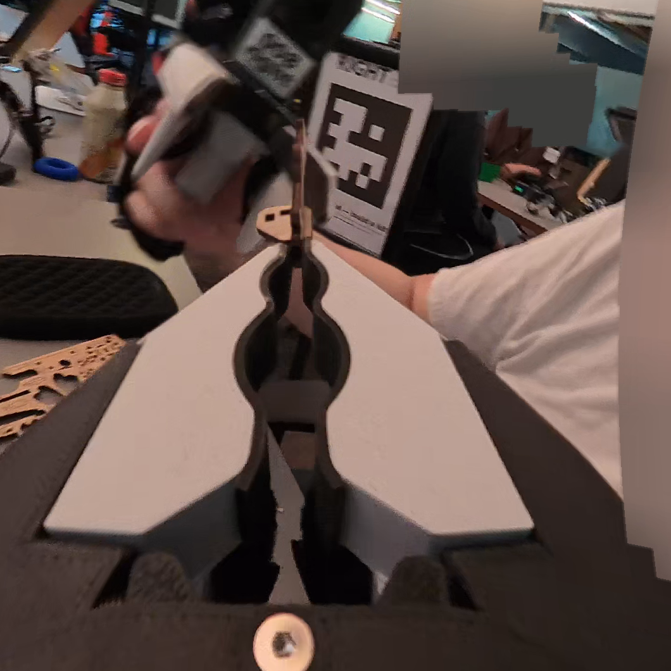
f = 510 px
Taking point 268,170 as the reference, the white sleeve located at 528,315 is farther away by 158 mm.
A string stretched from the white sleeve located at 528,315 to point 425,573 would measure 381 mm.
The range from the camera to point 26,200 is 617 mm.
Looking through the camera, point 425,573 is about 63 mm away.
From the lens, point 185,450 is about 75 mm away.
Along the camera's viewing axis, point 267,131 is 260 mm out.
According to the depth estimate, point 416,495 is 72 mm from the camera.
